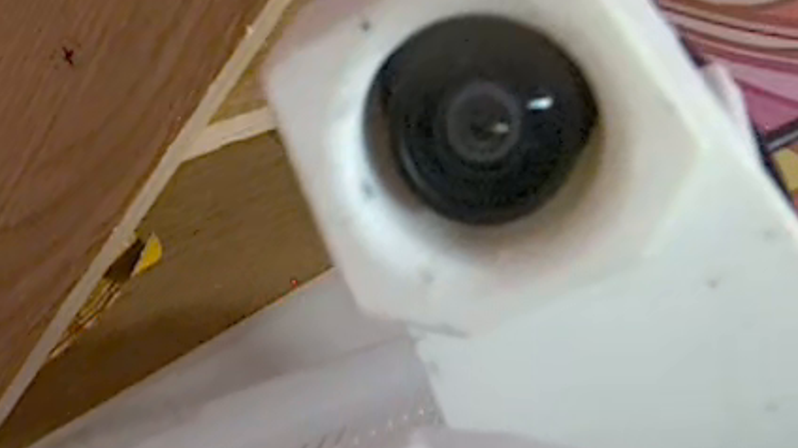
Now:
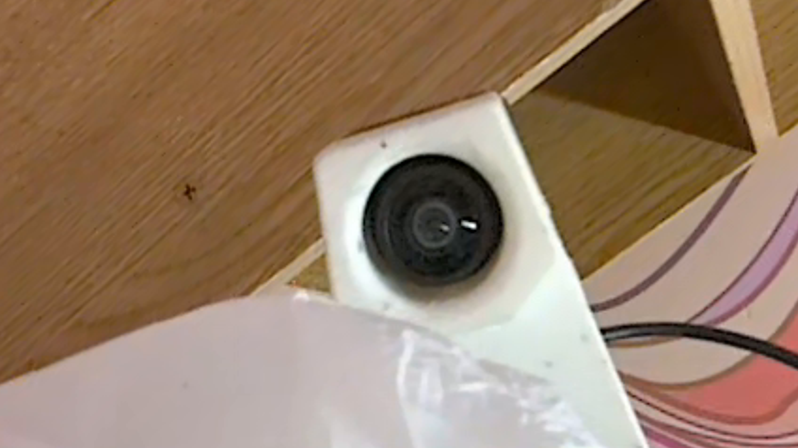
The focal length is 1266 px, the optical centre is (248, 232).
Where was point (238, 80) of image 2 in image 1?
out of view
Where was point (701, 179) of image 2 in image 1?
out of view
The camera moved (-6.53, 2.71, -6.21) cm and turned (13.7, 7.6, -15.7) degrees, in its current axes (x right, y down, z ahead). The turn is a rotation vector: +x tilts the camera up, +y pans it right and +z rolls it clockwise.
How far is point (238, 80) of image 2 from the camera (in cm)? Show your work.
Match in image 1: out of view, so can't triangulate
Depth ≈ 36.6 cm
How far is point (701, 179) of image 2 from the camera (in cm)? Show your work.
Match in image 1: out of view, so can't triangulate
Depth ≈ 60.7 cm
